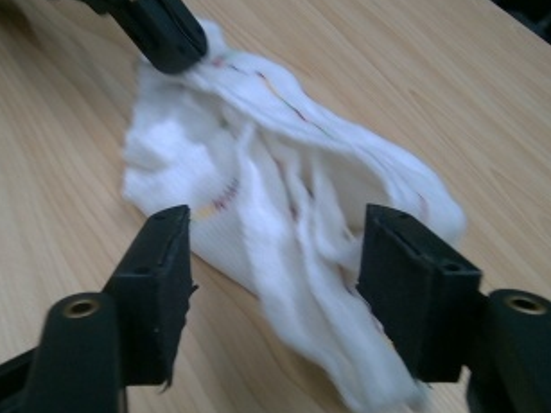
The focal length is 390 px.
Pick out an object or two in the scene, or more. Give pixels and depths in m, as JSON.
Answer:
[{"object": "cloth", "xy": [259, 180], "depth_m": 0.154}]

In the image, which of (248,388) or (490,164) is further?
(490,164)

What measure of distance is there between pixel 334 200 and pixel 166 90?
0.110m

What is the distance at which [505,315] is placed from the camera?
66 millimetres

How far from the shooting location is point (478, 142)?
0.887 feet

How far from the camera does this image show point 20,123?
0.619 ft

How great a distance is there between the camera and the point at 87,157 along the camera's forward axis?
0.618ft

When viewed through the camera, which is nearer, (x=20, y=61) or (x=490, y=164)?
(x=20, y=61)

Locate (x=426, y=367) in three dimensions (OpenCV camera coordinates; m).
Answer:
(0.029, 0.031, 0.077)

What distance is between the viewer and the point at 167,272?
0.240 feet

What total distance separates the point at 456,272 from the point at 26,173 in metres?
0.185

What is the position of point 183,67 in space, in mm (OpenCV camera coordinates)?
(-44, -67, 184)

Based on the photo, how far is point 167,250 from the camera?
0.078 metres

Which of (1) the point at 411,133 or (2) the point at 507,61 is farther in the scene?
(2) the point at 507,61

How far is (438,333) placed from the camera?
75mm

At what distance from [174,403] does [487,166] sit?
23.1 cm

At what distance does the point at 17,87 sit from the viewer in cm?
20.0

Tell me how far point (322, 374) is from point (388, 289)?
9.2 centimetres
